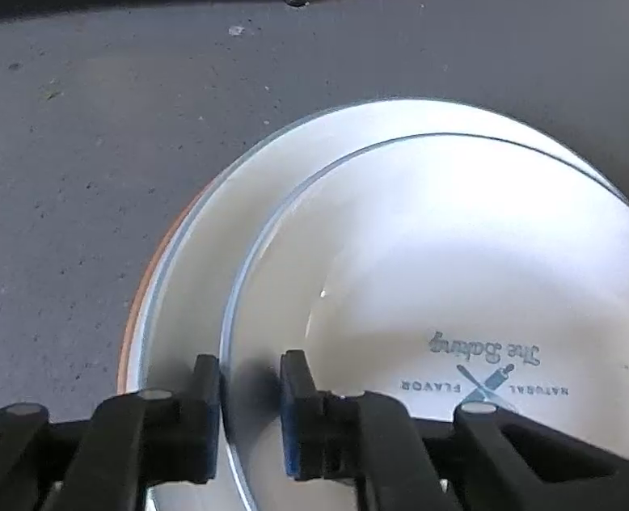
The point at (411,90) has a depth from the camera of 27.5 centimetres.
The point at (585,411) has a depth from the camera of 19.2 centimetres.
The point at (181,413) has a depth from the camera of 10.1 centimetres.
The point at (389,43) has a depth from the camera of 28.3 centimetres.
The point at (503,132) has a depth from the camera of 21.0 centimetres.
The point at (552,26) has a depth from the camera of 32.8 centimetres.
